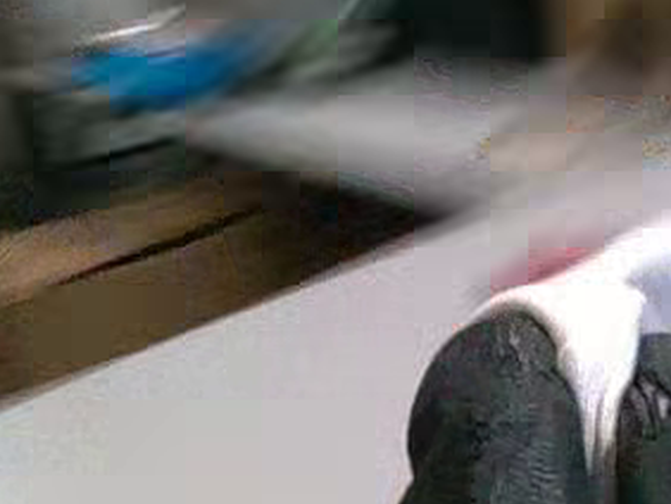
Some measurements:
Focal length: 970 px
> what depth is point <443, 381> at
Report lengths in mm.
It's roughly 80 millimetres from the lens.
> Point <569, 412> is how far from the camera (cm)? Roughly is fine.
Roughly 7 centimetres from the viewpoint.
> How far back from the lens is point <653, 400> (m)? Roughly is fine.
Its depth is about 0.07 metres.
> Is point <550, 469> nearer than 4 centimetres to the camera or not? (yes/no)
no
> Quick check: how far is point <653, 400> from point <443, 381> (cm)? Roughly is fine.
Looks like 2 centimetres.
